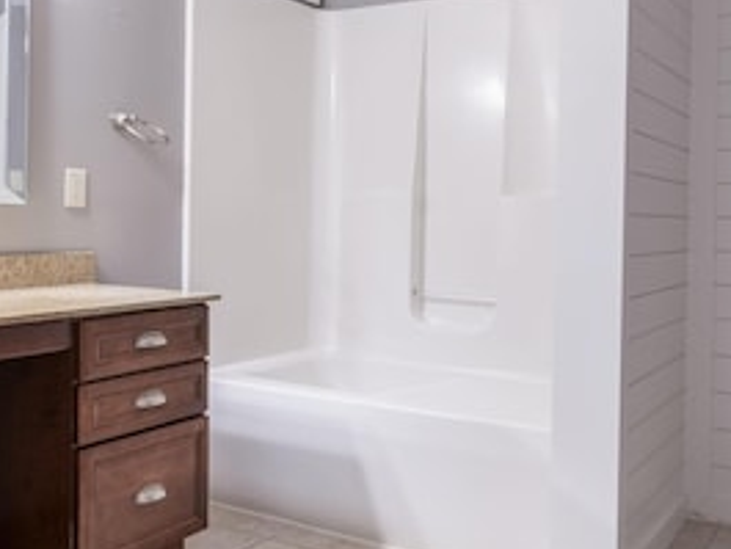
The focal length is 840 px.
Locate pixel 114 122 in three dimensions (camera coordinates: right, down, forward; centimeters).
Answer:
(-81, -50, 272)

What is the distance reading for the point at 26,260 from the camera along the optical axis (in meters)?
2.46

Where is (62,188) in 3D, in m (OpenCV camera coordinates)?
(-0.91, -0.26, 2.57)

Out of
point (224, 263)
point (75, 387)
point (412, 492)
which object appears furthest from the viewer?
point (224, 263)

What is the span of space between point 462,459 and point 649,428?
557 millimetres

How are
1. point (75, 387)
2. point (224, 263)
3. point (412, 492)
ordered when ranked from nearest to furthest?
1. point (75, 387)
2. point (412, 492)
3. point (224, 263)

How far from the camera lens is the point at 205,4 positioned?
3020 millimetres

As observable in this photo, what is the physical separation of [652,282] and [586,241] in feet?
1.29

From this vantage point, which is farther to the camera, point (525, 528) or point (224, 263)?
point (224, 263)

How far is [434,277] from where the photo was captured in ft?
11.3

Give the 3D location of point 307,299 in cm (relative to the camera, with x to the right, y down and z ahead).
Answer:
(-25, 10, 368)

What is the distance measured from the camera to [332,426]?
2680 millimetres

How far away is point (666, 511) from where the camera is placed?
8.65 ft

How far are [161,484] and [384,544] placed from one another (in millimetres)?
733

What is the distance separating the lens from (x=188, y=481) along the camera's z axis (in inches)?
94.5

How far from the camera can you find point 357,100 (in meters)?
3.58

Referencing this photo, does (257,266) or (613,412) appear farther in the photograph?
(257,266)

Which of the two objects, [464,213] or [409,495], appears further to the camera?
[464,213]

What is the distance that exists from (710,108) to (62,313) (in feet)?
7.00

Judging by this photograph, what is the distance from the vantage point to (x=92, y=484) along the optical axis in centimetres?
213

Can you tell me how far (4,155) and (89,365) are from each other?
28.4 inches

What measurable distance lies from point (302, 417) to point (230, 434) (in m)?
0.32

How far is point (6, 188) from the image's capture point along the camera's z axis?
2.41 metres
